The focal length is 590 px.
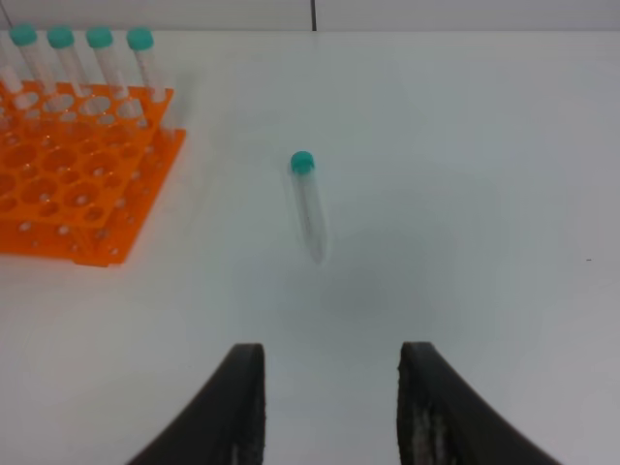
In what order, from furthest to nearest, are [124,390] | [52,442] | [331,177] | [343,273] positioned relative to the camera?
[331,177]
[343,273]
[124,390]
[52,442]

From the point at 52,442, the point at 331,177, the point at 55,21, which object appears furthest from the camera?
the point at 55,21

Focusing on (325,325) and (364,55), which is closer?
(325,325)

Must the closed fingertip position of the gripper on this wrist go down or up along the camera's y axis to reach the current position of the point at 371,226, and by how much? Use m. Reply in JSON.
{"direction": "up", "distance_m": 0.036}

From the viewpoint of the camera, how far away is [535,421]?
11.1 cm

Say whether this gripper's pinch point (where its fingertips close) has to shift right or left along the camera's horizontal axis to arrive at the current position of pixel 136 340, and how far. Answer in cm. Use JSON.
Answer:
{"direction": "left", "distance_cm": 13.0}

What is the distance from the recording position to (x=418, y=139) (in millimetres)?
556

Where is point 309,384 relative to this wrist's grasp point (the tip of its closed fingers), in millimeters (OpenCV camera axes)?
(-4, 73, 282)

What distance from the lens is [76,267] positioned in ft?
1.552

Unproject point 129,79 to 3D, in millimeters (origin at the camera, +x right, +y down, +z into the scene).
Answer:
(-188, -158, 611)

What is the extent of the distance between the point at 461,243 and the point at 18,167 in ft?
1.174

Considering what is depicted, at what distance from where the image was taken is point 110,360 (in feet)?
0.350

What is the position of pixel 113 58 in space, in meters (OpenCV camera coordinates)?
(-0.166, -0.147, 0.500)

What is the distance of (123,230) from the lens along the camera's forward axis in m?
0.485

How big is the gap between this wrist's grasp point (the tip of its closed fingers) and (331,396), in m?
0.287

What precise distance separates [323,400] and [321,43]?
0.422 meters

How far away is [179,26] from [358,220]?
14.06 inches

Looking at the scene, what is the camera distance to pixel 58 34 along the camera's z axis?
0.491 m

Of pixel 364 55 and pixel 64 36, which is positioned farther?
pixel 364 55

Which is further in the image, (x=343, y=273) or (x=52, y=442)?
(x=343, y=273)

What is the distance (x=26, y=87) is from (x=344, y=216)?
311 millimetres

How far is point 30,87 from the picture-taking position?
0.538 meters

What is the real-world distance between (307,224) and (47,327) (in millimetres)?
213

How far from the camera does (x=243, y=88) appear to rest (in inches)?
24.29

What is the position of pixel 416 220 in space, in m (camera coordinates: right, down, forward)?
(0.087, -0.011, 0.492)

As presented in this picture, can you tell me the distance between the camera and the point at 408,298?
44.3cm

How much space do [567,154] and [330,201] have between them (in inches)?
8.62
